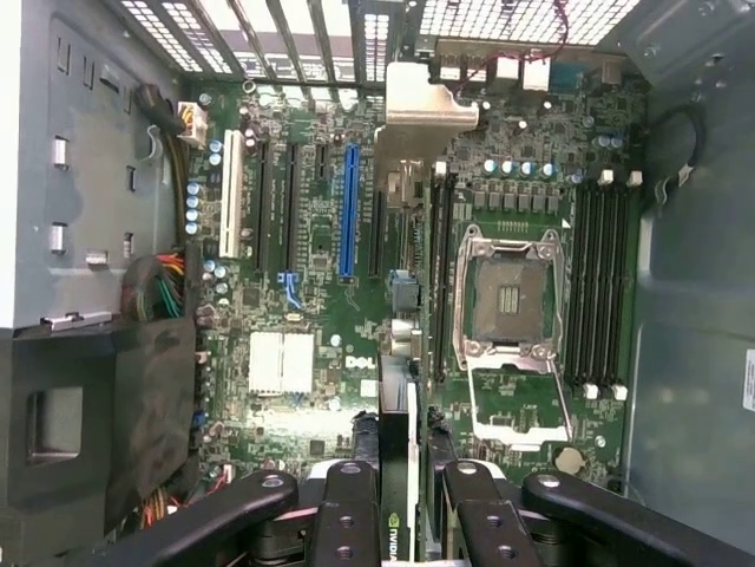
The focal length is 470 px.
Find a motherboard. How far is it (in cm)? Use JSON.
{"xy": [321, 266], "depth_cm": 32.8}
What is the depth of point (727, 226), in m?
0.252
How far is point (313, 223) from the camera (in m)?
0.327
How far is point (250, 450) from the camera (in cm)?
33.3
